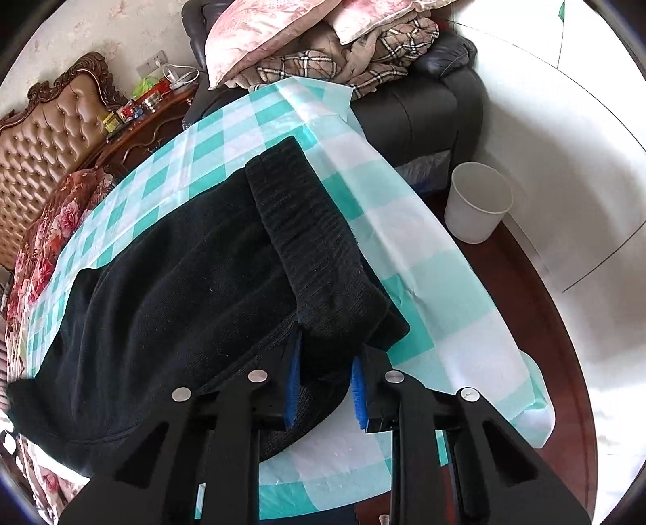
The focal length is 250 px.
Prompt: The black armchair at 424,109 and the teal-and-white checked cloth at 404,250: which of them is farther from the lens? Answer in JSON.
Response: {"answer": "black armchair"}

Prompt: Quick one: depth of the cluttered nightstand at 141,109 in inches? Answer in JSON.
Response: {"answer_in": 28.9}

Prompt: What's the distance between the teal-and-white checked cloth at 404,250 and the spot at 258,419 in inches? Answer in JSON.
Response: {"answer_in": 5.7}

Prompt: Between the spot at 237,288 and the cluttered nightstand at 141,109, what's the distance in inches? Answer in JSON.
Response: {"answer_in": 48.0}

Prompt: does the camera sit more than 2.9 inches from the spot at 408,265
Answer in JSON.
Response: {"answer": true}

Prompt: Judging by depth only, is the spot at 433,337 nearer to the viewer than the spot at 135,123? Answer in JSON.
Response: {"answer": true}

Prompt: Which has more distance from the camera: the spot at 258,419 or the spot at 237,288? Answer in JSON.
Response: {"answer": "spot at 237,288"}

